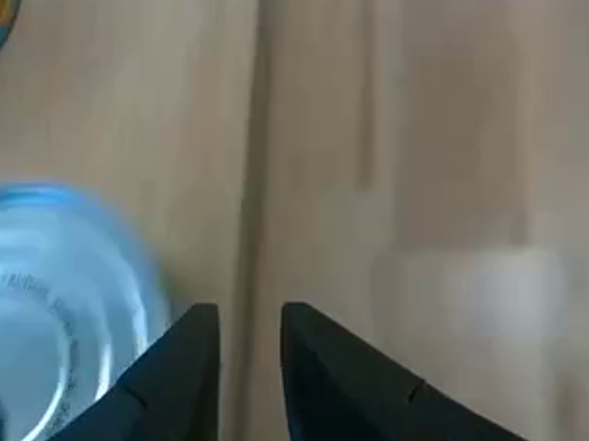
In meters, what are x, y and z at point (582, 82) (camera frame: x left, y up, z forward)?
(-0.085, 0.041, 0.204)

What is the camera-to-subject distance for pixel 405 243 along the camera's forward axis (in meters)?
0.195

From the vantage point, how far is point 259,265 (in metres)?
0.201

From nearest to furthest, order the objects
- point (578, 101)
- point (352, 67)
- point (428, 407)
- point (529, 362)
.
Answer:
point (428, 407)
point (529, 362)
point (578, 101)
point (352, 67)

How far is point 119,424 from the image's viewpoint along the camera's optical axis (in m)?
0.062

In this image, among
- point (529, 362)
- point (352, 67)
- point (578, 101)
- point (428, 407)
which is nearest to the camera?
point (428, 407)

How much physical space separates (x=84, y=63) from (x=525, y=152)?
0.137m

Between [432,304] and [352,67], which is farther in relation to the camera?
[352,67]

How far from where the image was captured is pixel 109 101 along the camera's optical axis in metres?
0.183

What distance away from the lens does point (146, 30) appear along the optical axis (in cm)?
19.0

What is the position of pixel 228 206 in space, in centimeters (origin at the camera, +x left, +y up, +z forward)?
(1.7, 0.3, 16.1)

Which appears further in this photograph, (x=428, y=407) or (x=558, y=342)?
(x=558, y=342)

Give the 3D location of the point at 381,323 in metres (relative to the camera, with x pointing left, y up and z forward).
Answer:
(-0.024, -0.030, 0.187)

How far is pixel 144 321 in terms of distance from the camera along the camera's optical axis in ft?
0.411

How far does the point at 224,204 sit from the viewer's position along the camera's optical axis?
0.162m

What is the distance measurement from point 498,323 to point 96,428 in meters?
0.142

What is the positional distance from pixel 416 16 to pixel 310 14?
0.038 m

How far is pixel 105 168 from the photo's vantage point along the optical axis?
17.4cm

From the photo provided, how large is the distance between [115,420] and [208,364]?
19 mm

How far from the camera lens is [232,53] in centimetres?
18.0

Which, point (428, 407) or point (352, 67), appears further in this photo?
point (352, 67)

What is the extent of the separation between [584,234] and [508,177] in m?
0.026

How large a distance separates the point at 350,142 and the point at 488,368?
8.1 cm
